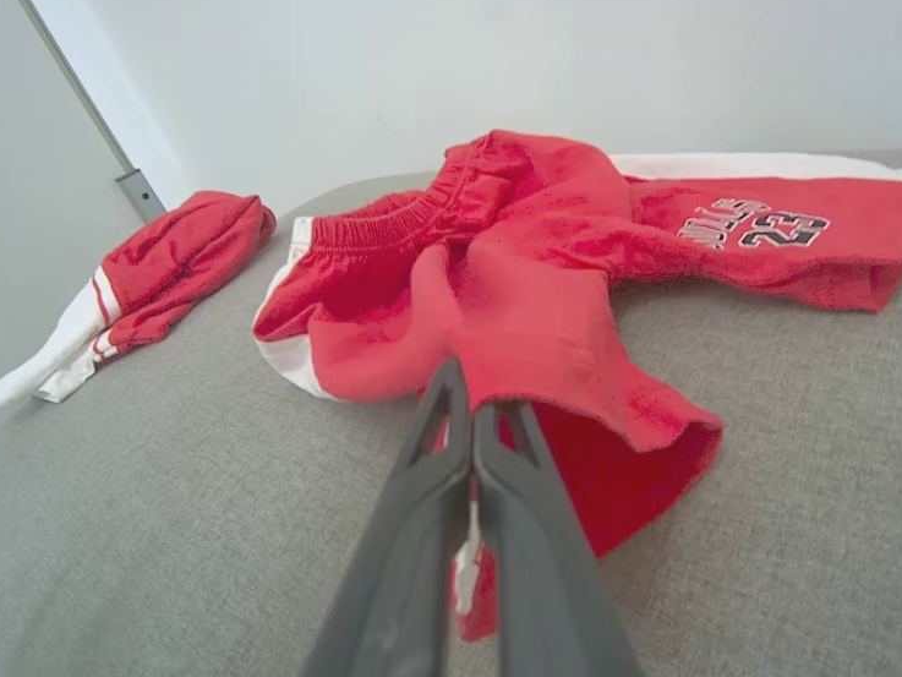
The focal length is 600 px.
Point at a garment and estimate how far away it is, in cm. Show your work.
Location: (186, 251)
Edges: (17, 400), (248, 197)
Apparent size = √((248 - 17)² + (400 - 197)²) = 308 px
Physical size ≈ 22.9 cm
Distance from the camera = focal length × physical size / apparent size = 600 × 22.9 / 308 = 44.6 cm
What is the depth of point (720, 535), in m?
0.177
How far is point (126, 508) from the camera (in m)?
0.299
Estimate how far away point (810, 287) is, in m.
0.240
